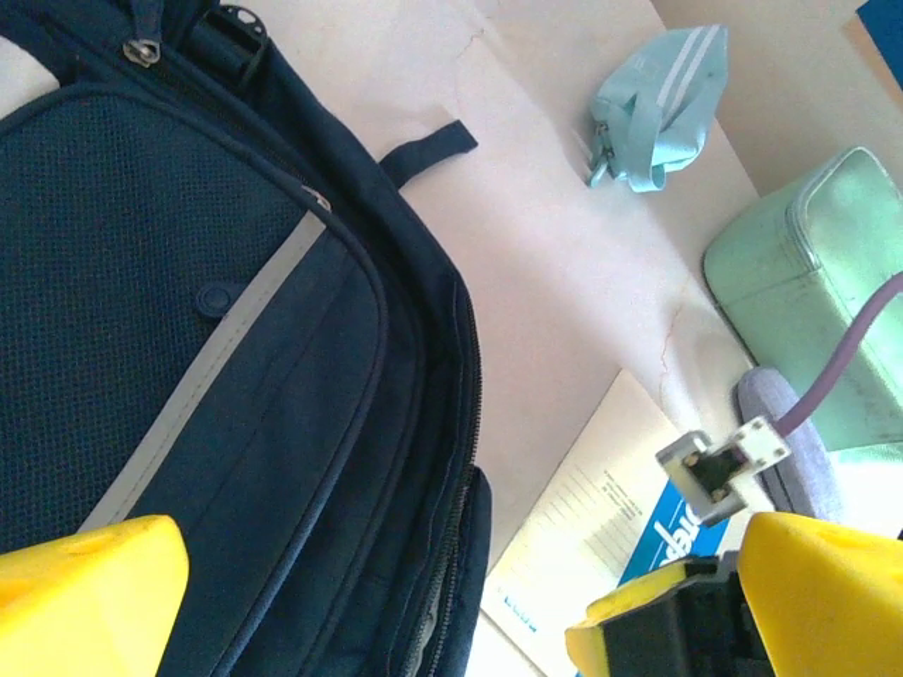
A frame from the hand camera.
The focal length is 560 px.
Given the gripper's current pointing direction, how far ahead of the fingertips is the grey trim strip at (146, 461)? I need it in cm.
7.2 cm
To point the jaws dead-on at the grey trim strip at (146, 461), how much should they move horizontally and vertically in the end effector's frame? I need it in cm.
Left 10.0 cm, down 4.0 cm
